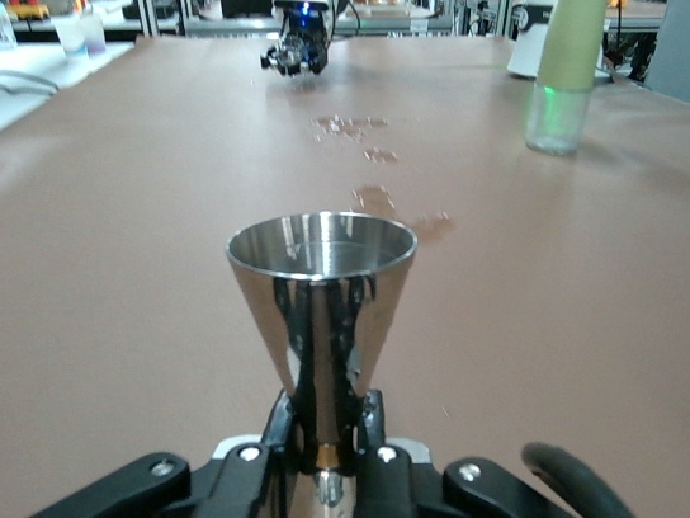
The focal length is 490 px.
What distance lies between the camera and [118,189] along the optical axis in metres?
0.56

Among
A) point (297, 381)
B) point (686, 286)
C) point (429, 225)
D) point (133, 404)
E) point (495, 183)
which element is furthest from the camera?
point (495, 183)

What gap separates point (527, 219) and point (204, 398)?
1.167 feet

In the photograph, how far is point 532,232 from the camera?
467mm

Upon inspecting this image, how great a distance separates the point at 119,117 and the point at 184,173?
0.970ft

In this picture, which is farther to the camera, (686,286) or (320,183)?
(320,183)

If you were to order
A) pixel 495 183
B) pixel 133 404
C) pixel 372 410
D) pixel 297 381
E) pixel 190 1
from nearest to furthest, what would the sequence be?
pixel 297 381 → pixel 372 410 → pixel 133 404 → pixel 495 183 → pixel 190 1

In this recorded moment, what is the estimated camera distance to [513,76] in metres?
1.09

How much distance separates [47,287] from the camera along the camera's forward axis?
393 mm

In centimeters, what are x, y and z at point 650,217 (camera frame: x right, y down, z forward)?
(31.5, -4.3, 49.4)

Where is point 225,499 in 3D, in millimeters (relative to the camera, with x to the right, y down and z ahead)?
(-24, 48, 99)

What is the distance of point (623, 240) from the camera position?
1.488 feet

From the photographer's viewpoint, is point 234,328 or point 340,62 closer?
point 234,328

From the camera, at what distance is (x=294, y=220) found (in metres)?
0.14

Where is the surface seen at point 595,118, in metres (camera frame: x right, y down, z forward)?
(0.419, -0.235, 0.800)

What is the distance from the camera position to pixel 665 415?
0.916ft

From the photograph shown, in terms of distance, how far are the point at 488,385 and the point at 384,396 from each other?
0.215 ft

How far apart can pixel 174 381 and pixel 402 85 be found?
0.85 m

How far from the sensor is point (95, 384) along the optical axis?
1.001ft

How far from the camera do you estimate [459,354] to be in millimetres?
325

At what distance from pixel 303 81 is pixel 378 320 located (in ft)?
3.28

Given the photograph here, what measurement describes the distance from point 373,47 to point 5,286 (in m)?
1.26

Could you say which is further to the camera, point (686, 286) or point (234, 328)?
point (686, 286)
